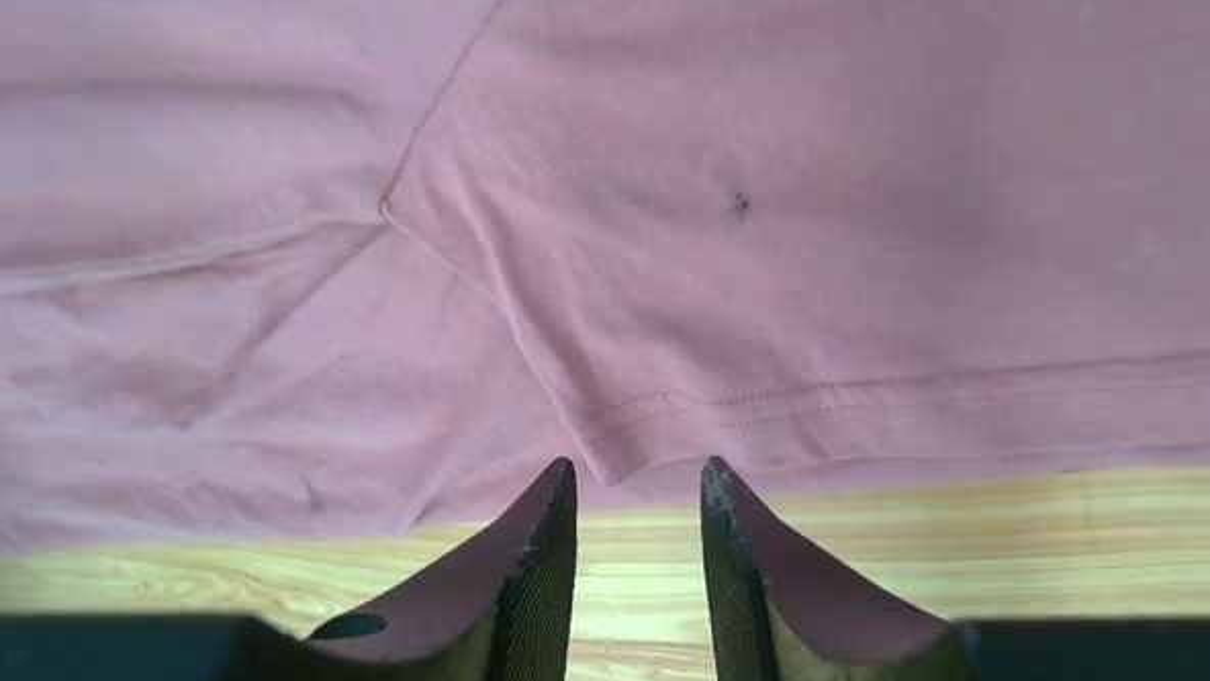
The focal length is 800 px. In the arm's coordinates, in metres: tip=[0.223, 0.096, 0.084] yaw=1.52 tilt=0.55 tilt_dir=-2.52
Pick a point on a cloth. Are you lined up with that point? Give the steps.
Cloth: at (411, 193)
Spot straight below the gripper: (740, 335)
Error right in the picture: about -0.099 m
Error up in the picture: about 0.031 m
Picture right, in the arm's axes = (cos(yaw), sin(yaw)) = (cos(1.52), sin(1.52)) = (0.051, 0.999)
Picture up, in the arm's axes = (-sin(yaw), cos(yaw)) = (-0.999, 0.051)
Move = error right * picture right + error up * picture up = -0.099 * (0.051, 0.999) + 0.031 * (-0.999, 0.051) = (-0.036, -0.097) m
Target = tip + move = (0.223, 0.096) + (-0.036, -0.097) = (0.187, -0.001) m
Distance to move = sqrt((-0.036)^2 + (-0.097)^2) = 0.103 m
Lined up (within 0.02 m)? 0.103 >= 0.02, so no
